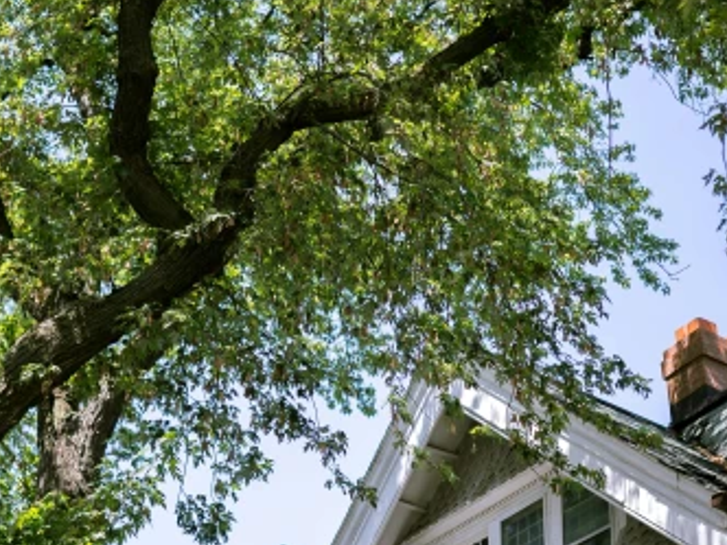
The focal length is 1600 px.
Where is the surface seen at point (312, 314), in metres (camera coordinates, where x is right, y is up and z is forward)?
(-0.50, -0.41, 15.58)

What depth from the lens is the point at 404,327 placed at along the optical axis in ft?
44.3

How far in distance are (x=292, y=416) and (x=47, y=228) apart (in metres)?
2.79

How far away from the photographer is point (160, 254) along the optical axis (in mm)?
12771

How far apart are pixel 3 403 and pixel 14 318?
5479mm

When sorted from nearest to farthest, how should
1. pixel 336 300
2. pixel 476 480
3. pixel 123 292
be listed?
1. pixel 123 292
2. pixel 336 300
3. pixel 476 480

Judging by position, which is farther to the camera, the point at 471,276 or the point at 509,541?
the point at 509,541

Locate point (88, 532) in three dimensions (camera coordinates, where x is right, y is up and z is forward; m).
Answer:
(-2.20, -2.09, 12.59)

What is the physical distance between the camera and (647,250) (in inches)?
811

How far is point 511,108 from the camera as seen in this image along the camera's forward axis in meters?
17.0

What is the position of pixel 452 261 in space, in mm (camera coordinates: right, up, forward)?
(729, 87, 13309)

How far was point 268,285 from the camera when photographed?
1447 centimetres

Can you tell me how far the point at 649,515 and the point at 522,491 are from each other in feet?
9.66

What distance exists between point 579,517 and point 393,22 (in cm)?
531

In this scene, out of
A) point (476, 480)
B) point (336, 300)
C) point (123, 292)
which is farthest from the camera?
point (476, 480)

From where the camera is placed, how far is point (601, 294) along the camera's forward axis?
43.8 feet

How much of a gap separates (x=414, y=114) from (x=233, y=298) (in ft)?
8.36

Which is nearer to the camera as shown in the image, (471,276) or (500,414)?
(471,276)

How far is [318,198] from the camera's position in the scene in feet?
43.9

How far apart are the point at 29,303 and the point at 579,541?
603 cm

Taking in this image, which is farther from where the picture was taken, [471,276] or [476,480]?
[476,480]

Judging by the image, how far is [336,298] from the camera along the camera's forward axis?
582 inches

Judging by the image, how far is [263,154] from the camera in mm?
13338
